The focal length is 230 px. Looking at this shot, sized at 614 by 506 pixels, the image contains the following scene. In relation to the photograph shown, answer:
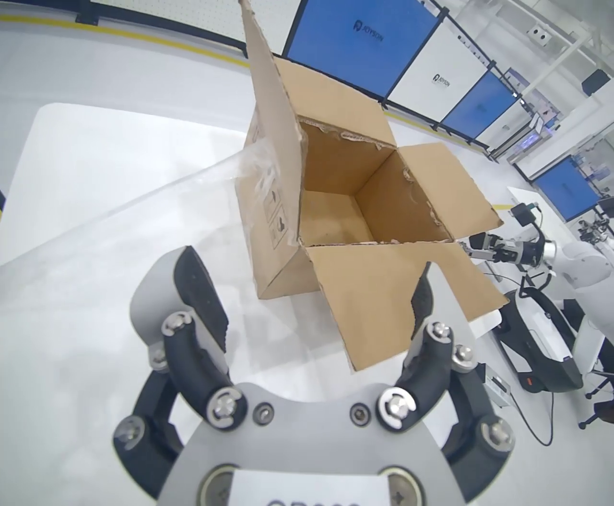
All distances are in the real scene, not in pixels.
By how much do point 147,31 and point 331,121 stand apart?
2250mm

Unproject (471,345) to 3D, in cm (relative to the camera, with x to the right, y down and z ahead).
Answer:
(5.8, 3.3, 8.0)

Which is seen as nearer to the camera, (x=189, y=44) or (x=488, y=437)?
(x=488, y=437)

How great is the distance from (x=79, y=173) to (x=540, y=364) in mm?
2224

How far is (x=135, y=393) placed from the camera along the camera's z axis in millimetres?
234

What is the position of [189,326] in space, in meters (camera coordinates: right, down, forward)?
(-0.043, 0.026, 0.079)

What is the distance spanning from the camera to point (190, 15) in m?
1.552

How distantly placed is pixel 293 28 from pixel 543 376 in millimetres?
3256

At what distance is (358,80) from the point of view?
2.487 meters

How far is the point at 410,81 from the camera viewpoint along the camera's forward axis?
2681mm

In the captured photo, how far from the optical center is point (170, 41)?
1.612 m

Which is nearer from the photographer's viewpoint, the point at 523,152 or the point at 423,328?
the point at 423,328

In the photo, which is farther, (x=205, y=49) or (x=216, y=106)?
(x=205, y=49)

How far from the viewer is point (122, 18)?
4.768ft

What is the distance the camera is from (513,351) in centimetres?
147.8

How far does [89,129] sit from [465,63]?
3868mm

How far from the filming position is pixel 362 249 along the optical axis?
0.257 m
